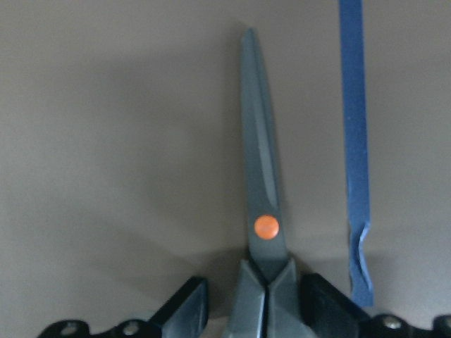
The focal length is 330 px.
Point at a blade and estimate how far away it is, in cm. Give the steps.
Pixel: (268, 253)
Edges: (244, 34), (271, 280)
Apparent size = sqrt((271 - 244)^2 + (280 - 34)^2) = 247 px
Real size: about 10.3 cm
Depth = focal length * real size / apparent size = 330 * 10.3 / 247 = 13.8 cm
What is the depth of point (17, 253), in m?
0.139
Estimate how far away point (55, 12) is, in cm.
13.2
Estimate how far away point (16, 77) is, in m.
0.134
